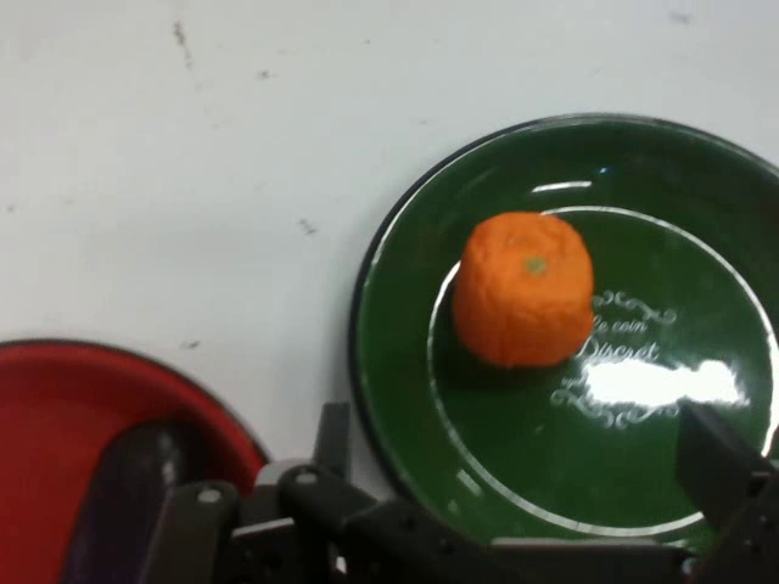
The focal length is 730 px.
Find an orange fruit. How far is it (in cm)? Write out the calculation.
Position in the image: (523, 285)
Edge pixels: (523, 213), (523, 365)
Size in the image = 365 − 213 = 152 px
Physical size ≈ 6.5 cm
Distance from the camera = focal length × physical size / size in the image = 730 × 6.5 / 152 = 31.2 cm
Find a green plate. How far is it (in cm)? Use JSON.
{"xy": [561, 450], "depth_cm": 31.2}
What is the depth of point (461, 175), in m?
0.340
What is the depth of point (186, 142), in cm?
38.8
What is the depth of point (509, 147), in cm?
34.6
